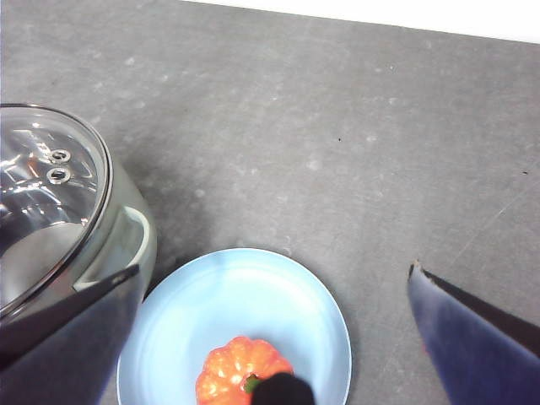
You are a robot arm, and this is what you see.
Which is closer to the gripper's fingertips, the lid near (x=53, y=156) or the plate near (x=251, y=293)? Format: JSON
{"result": "plate"}
